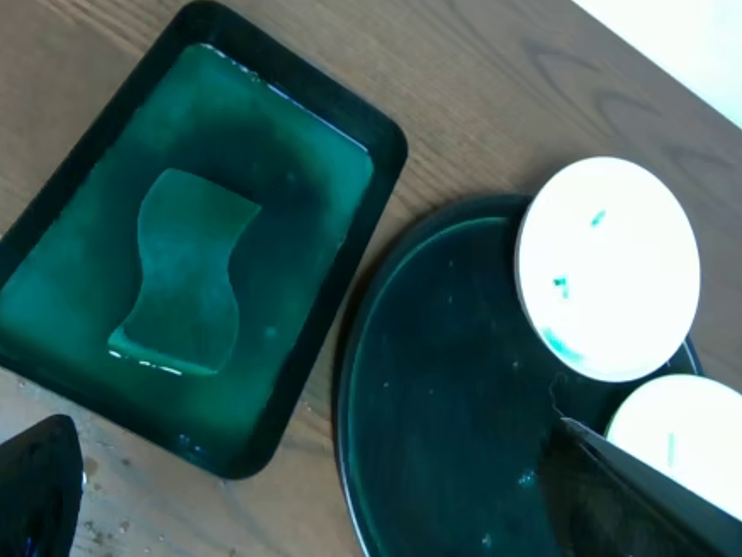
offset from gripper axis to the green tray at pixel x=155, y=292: 9.7 cm left, 10.2 cm down
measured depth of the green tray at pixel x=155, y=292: 34.4 cm
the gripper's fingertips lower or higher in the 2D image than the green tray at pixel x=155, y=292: lower
